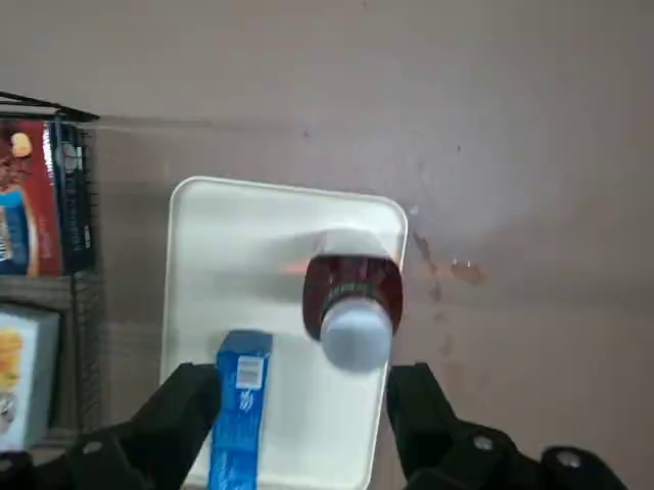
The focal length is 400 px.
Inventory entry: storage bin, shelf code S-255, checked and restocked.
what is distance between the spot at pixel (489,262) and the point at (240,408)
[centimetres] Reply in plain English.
The spot at pixel (489,262) and the point at (240,408) sit about 32.3 centimetres from each other.
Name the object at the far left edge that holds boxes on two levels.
It is a black wire rack.
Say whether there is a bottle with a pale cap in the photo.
Yes, there is a bottle with a pale cap.
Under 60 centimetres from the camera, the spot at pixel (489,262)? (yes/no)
yes
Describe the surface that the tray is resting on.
The tray rests on a plain, smooth, pinkish-grey surface with a few stains.
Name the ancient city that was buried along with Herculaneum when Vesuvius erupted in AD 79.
Pompeii
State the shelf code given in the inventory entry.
The shelf code is S-255.
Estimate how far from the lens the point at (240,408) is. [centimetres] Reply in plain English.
The distance between the lens and the point at (240,408) is 41.9 centimetres.
